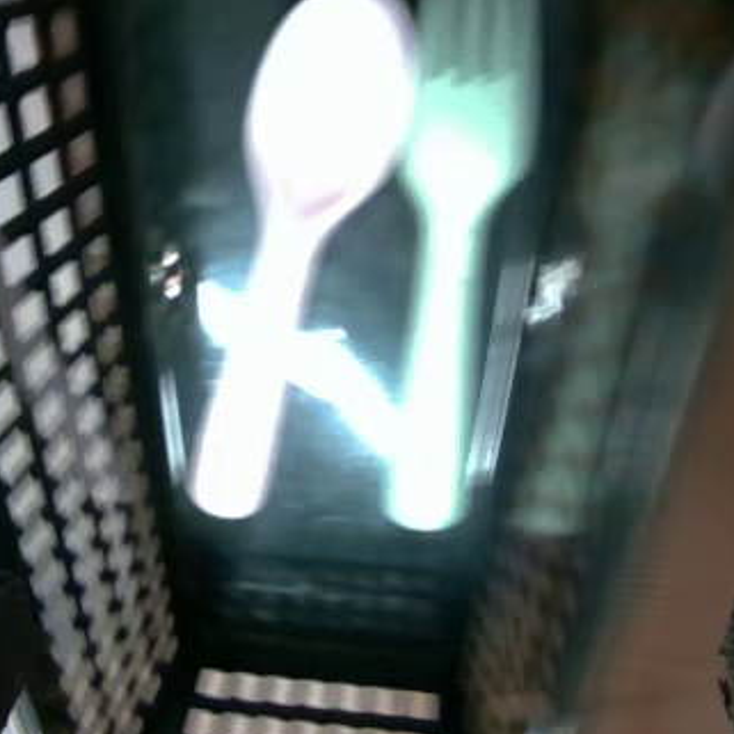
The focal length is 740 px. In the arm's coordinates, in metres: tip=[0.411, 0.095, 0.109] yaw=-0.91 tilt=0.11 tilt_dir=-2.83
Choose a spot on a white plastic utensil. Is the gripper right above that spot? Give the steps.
White plastic utensil: at (328, 115)
Going straight down, the gripper lands at: (390, 272)
Offset right in the picture ≈ -0.014 m
Offset up in the picture ≈ 0.042 m
Picture right, in the arm's axes = (cos(yaw), sin(yaw)) = (cos(-0.91), sin(-0.91)) = (0.614, -0.790)
Picture up, in the arm's axes = (-sin(yaw), cos(yaw)) = (0.790, 0.614)
Move = offset right * picture right + offset up * picture up = -0.014 * (0.614, -0.790) + 0.042 * (0.790, 0.614) = (0.025, 0.037) m
New position = tip + move = (0.411, 0.095) + (0.025, 0.037) = (0.436, 0.132) m
Distance to move = sqrt(0.025^2 + 0.037^2) = 0.045 m
Lined up (within 0.02 m)? 0.045 >= 0.02, so no
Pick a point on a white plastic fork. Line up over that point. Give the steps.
White plastic fork: at (472, 142)
Going straight down, the gripper lands at: (390, 272)
Offset right in the picture ≈ 0.018 m
Offset up in the picture ≈ 0.035 m
Picture right, in the arm's axes = (cos(yaw), sin(yaw)) = (cos(-0.91), sin(-0.91)) = (0.614, -0.790)
Picture up, in the arm's axes = (-sin(yaw), cos(yaw)) = (0.790, 0.614)
Move = offset right * picture right + offset up * picture up = 0.018 * (0.614, -0.790) + 0.035 * (0.790, 0.614) = (0.039, 0.007) m
New position = tip + move = (0.411, 0.095) + (0.039, 0.007) = (0.450, 0.102) m
Distance to move = sqrt(0.039^2 + 0.007^2) = 0.040 m
Lined up already (within 0.02 m)? 0.040 >= 0.02, so no
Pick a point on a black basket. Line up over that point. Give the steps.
Black basket: at (380, 655)
Going straight down, the gripper lands at: (390, 272)
Offset right in the picture ≈ -0.002 m
Offset up in the picture ≈ -0.152 m
Picture right, in the arm's axes = (cos(yaw), sin(yaw)) = (cos(-0.91), sin(-0.91)) = (0.614, -0.790)
Picture up, in the arm's axes = (-sin(yaw), cos(yaw)) = (0.790, 0.614)
Move = offset right * picture right + offset up * picture up = -0.002 * (0.614, -0.790) + (-0.152) * (0.790, 0.614) = (-0.121, -0.092) m
New position = tip + move = (0.411, 0.095) + (-0.121, -0.092) = (0.290, 0.003) m
Distance to move = sqrt((-0.121)^2 + (-0.092)^2) = 0.152 m
Lined up already (within 0.02 m)? 0.152 >= 0.02, so no
